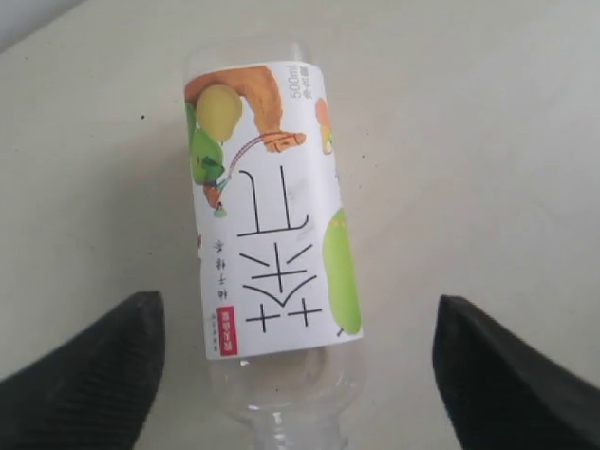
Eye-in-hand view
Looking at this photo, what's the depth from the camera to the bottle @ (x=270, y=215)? Roughly 17.3 cm.
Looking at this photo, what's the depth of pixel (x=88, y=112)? Roughly 24.4 cm.
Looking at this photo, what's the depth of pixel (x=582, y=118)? Roughly 25.2 cm.
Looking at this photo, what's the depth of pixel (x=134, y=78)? Roughly 24.8 cm.
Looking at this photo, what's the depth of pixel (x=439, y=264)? Roughly 23.5 cm.
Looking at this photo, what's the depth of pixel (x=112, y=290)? Roughly 22.8 cm.
